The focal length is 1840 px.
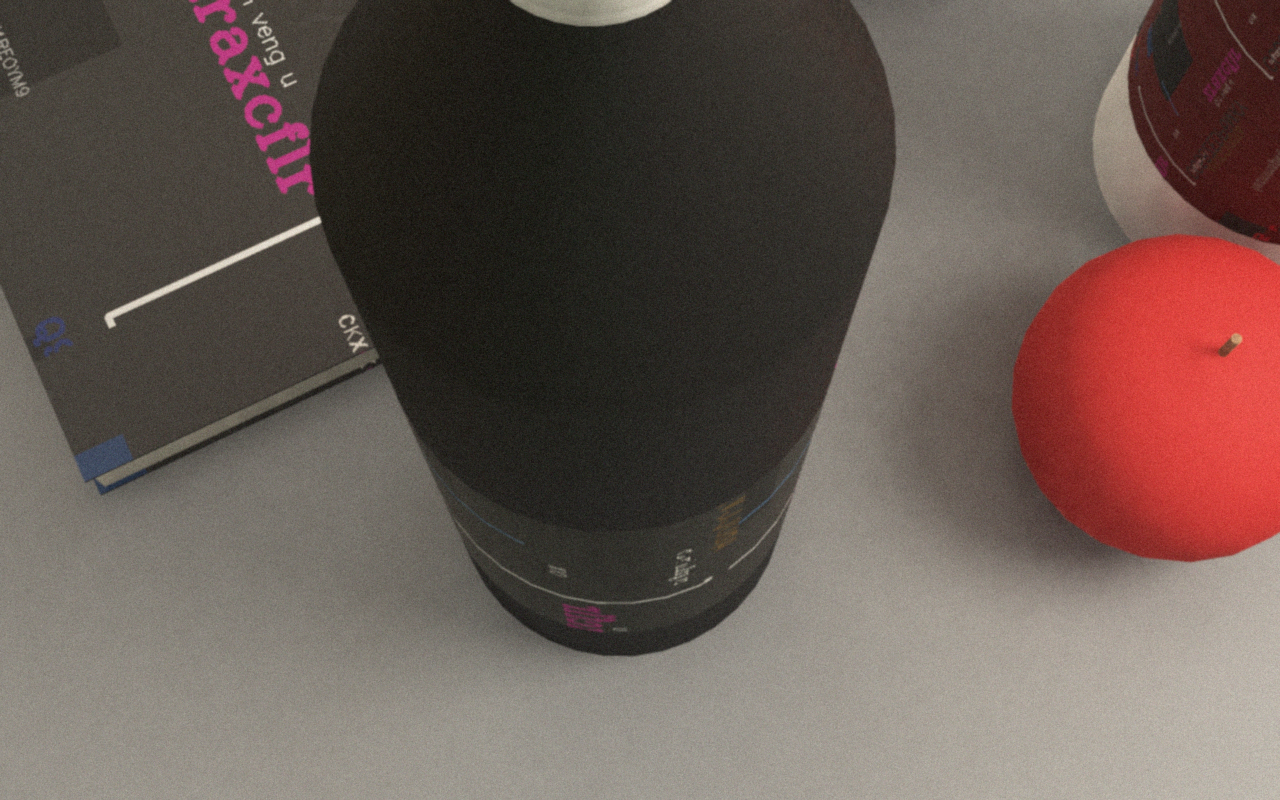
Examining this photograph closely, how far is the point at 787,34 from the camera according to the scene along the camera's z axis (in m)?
0.241

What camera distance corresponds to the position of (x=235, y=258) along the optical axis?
0.502 metres

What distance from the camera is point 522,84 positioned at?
0.224 m

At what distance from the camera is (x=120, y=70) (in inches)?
20.39

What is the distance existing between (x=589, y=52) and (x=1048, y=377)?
10.14 inches

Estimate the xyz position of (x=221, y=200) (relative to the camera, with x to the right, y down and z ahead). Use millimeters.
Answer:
(-115, -55, 507)

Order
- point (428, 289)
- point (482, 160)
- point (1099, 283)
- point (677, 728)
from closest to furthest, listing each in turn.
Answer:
point (482, 160) < point (428, 289) < point (1099, 283) < point (677, 728)

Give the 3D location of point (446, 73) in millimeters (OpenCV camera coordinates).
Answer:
(-24, -41, 233)

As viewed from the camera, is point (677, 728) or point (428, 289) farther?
point (677, 728)

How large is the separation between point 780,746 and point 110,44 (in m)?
0.270

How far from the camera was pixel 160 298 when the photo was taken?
499 mm

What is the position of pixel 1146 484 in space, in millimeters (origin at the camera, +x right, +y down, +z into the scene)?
(120, 20, 435)

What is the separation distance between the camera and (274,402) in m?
0.502

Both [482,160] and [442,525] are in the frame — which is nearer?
[482,160]

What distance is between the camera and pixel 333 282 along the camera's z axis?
19.68 inches

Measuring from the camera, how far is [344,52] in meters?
0.268

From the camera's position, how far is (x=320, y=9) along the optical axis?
0.523m

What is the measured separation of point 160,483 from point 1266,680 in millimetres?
300

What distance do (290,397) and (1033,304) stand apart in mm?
207

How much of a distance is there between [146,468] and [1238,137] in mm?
295

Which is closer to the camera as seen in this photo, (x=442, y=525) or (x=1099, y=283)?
(x=1099, y=283)

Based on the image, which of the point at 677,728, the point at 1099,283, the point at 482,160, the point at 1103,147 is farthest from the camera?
the point at 1103,147

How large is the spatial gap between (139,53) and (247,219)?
0.060m
